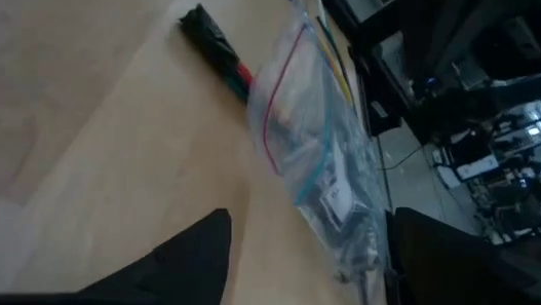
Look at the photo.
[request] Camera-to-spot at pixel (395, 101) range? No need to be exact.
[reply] In this image, the depth of the spot at pixel (395, 101) is roughly 614 mm.
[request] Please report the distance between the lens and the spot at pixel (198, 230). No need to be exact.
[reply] Seen from the camera, the spot at pixel (198, 230) lies at a depth of 87 mm.
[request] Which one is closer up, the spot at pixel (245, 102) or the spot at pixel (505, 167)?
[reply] Of the spot at pixel (245, 102) and the spot at pixel (505, 167), the camera is closer to the spot at pixel (245, 102).
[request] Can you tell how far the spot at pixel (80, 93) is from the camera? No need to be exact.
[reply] The depth of the spot at pixel (80, 93) is 133 mm.
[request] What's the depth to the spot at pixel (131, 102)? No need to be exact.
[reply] The distance from the camera to the spot at pixel (131, 102) is 151 mm.
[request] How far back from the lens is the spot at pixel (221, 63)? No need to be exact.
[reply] In this image, the depth of the spot at pixel (221, 63) is roughly 207 mm.
